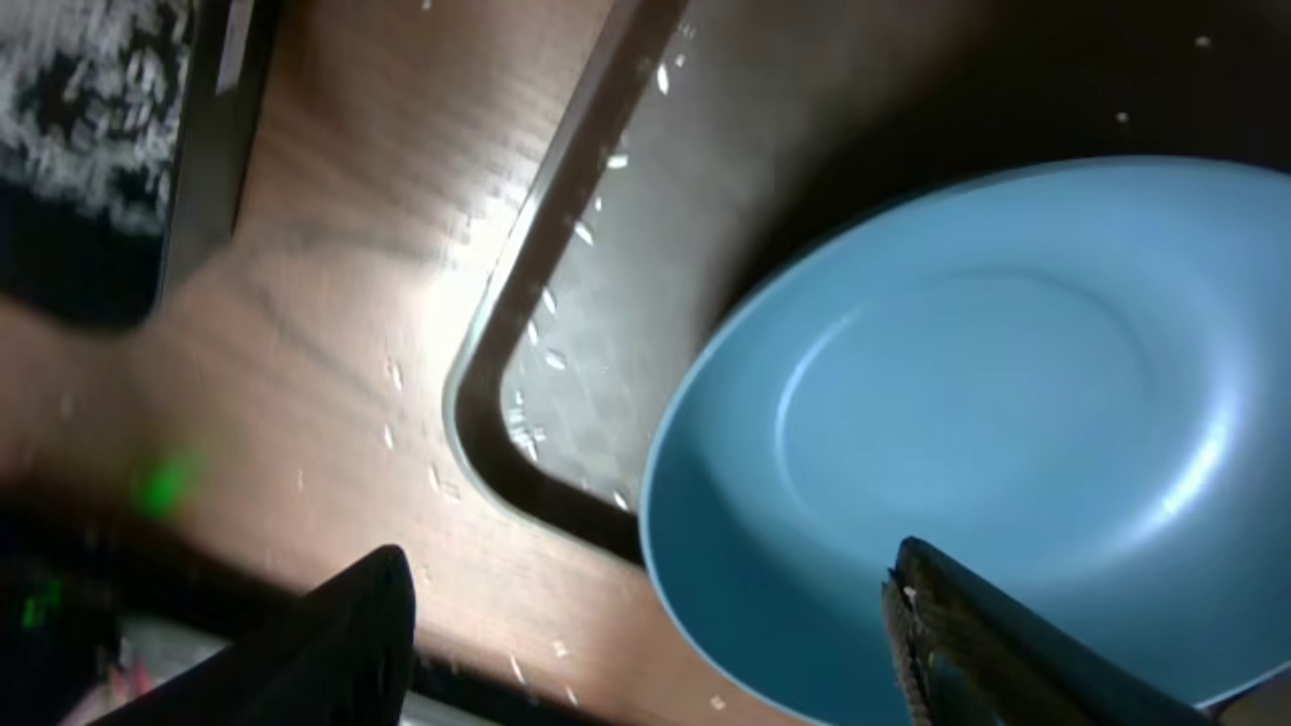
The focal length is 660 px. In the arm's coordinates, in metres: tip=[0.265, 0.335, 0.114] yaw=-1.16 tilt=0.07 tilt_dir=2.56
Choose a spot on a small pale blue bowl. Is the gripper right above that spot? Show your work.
Small pale blue bowl: at (997, 384)
Spot straight below the gripper: (666, 296)
Offset right in the picture ≈ 0.106 m
Offset up in the picture ≈ -0.025 m
Picture right, in the arm's axes = (cos(yaw), sin(yaw)) = (cos(-1.16), sin(-1.16)) = (0.399, -0.917)
Picture up, in the arm's axes = (-sin(yaw), cos(yaw)) = (0.917, 0.399)
Move = offset right × picture right + offset up × picture up = 0.106 × (0.399, -0.917) + (-0.025) × (0.917, 0.399) = (0.019, -0.107) m
New position = tip + move = (0.265, 0.335) + (0.019, -0.107) = (0.284, 0.228) m
Distance to move = √(0.019² + (-0.107)²) = 0.109 m
Lined up (within 0.02 m)? 0.109 ≥ 0.02, so no
